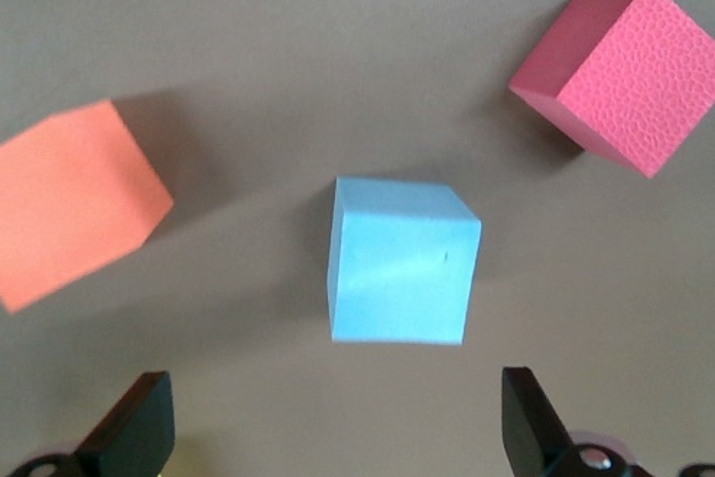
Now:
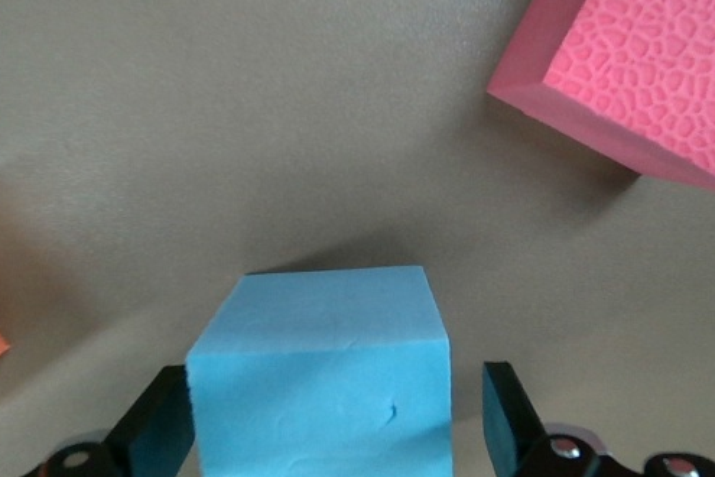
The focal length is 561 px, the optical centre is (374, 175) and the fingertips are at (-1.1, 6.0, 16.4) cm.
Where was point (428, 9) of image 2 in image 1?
[481, 28]
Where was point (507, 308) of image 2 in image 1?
[494, 218]
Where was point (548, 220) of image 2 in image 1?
[527, 169]
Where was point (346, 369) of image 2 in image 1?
[426, 231]
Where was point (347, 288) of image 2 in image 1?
[410, 192]
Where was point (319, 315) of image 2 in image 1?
[403, 203]
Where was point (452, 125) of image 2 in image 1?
[483, 102]
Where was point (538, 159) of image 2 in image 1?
[529, 132]
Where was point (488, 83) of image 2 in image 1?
[510, 81]
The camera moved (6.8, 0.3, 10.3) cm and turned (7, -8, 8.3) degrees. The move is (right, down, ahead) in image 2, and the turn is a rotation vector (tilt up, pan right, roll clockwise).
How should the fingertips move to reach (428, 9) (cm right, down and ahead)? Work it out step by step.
Match in image 1: (481, 28)
Lens distortion: small
With the camera's turn undone = (481, 28) rotated by (-7, 8, -8.3) degrees = (543, 76)
Shift in x = 543 - 428 = 115 px
Pixels from centre = 543 - 374 = 169 px
Depth = (focal length * move right - pixels from centre * move ahead) / shift = (561 * 6.8 - 169 * 10.3) / 115 = (3814.8 - 1740.7) / 115 = 2074.1 / 115 = 18.0 cm
Right of the camera = (x - centre x) * depth / focal length = (428 - 374) * 18.0 / 561 = 1.7 cm
Down from the camera = (y - centre y) * depth / focal length = (9 - 175) * 18.0 / 561 = -5.3 cm
Offset = (right, down, depth) - fingertips = (1.7, -5.3, 18.0) - (-1.1, 6.0, 16.4) = (2.8, -11.3, 1.6) cm
Between the fingers? no
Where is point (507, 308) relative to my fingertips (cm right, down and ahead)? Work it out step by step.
Match in image 1: (494, 218)
Lens distortion: small
With the camera's turn undone = (494, 218) rotated by (-7, 8, -8.3) degrees = (592, 266)
Shift in x = 592 - 507 = 85 px
Pixels from centre = 592 - 374 = 218 px
Depth = (focal length * move right - pixels from centre * move ahead) / shift = (561 * 6.8 - 218 * 10.3) / 85 = (3814.8 - 2245.4) / 85 = 1569.4 / 85 = 18.5 cm
Right of the camera = (x - centre x) * depth / focal length = (507 - 374) * 18.5 / 561 = 4.4 cm
Down from the camera = (y - centre y) * depth / focal length = (308 - 175) * 18.5 / 561 = 4.4 cm
Offset = (right, down, depth) - fingertips = (4.4, 4.4, 18.5) - (-1.1, 6.0, 16.4) = (5.5, -1.6, 2.1) cm
Between the fingers? no
